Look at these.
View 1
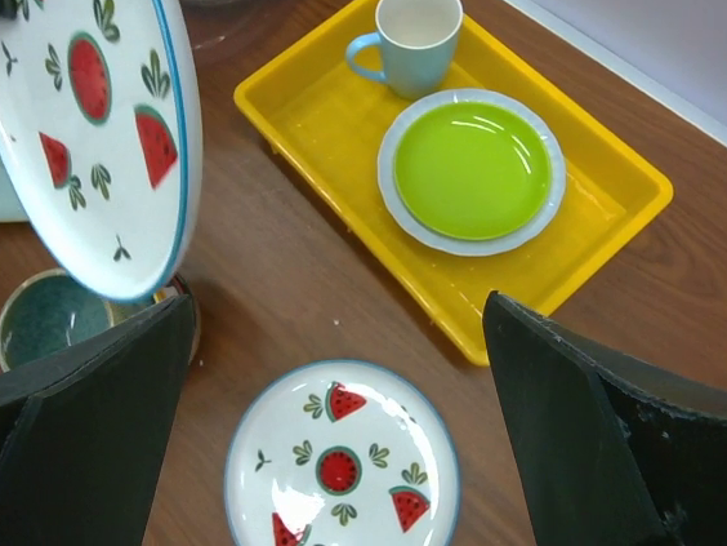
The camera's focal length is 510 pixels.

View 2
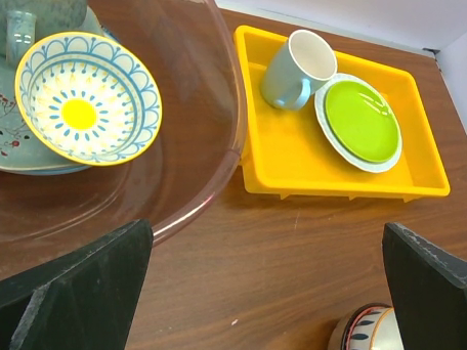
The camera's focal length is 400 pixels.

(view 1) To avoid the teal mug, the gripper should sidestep right.
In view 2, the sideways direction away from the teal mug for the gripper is left.
